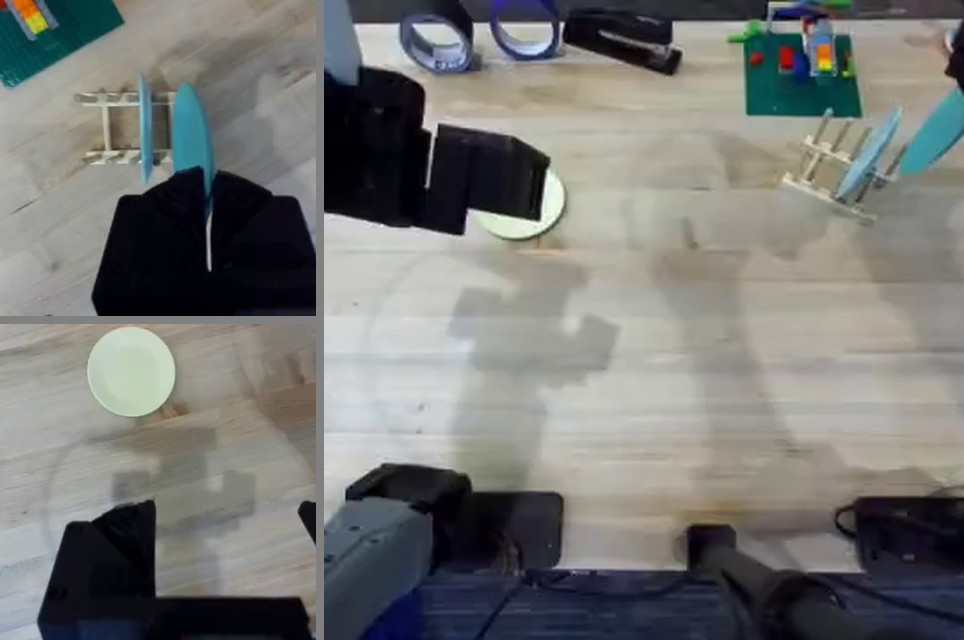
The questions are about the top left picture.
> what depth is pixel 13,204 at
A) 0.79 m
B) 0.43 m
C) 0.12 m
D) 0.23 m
B
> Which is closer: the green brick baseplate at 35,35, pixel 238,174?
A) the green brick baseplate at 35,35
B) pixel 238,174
A
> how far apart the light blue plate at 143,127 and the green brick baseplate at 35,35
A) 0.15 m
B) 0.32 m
A
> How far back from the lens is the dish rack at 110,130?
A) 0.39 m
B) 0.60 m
A
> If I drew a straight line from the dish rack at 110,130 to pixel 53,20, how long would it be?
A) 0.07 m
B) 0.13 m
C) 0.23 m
B
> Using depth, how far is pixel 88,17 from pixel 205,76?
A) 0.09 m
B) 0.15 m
B
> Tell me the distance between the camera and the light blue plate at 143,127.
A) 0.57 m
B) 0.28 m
B
